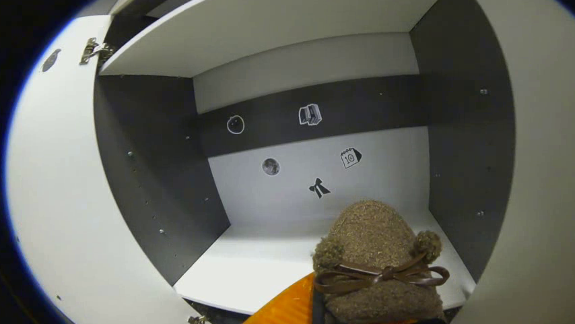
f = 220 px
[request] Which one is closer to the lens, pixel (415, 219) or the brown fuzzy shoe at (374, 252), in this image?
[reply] brown fuzzy shoe at (374, 252)
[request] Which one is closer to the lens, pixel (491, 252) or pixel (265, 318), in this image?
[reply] pixel (265, 318)
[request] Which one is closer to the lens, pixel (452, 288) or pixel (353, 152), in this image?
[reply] pixel (452, 288)
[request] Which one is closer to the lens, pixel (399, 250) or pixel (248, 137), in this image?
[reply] pixel (399, 250)
